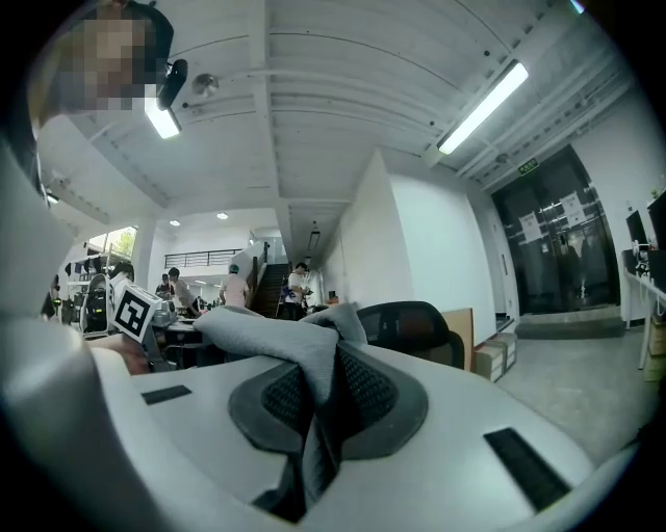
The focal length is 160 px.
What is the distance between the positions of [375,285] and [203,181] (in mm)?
2902

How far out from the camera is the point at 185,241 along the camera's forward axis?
677.5 centimetres

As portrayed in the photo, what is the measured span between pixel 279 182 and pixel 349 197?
1158 millimetres

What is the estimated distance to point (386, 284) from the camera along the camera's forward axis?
5.775 feet

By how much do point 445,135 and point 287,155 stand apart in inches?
70.47

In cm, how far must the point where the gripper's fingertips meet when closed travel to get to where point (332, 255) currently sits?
428.1

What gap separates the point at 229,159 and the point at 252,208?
0.81 meters

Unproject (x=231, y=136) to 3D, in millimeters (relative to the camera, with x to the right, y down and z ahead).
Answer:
(-1093, -1412, 1269)

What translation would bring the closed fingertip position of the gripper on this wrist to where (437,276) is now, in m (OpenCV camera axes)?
(1.067, 0.071, 1.278)

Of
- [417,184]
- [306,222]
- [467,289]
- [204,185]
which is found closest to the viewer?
[467,289]

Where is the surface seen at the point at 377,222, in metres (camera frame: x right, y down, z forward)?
(0.584, -0.524, 1.898)

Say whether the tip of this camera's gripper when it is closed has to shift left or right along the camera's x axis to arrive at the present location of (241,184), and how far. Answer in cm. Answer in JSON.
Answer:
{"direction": "left", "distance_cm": 135.0}

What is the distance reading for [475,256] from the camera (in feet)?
5.22

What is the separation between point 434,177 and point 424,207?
0.69 metres

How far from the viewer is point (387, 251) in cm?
170.7

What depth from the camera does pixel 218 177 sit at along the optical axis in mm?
1792

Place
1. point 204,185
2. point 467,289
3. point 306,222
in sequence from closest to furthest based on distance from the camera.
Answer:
point 467,289
point 204,185
point 306,222

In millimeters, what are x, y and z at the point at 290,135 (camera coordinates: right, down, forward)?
(-447, -1447, 1441)

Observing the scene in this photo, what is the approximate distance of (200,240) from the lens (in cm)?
701.3

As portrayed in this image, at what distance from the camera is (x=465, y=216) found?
172.1 centimetres

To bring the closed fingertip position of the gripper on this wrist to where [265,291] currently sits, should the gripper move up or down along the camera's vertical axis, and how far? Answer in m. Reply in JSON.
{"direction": "down", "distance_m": 0.997}

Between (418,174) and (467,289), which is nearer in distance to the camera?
(467,289)

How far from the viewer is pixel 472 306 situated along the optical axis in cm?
141.1

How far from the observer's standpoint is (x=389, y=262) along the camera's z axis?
5.509 ft

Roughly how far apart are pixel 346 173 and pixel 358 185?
1.045ft

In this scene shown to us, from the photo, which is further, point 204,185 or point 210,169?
point 204,185

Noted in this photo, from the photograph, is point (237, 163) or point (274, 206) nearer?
point (237, 163)
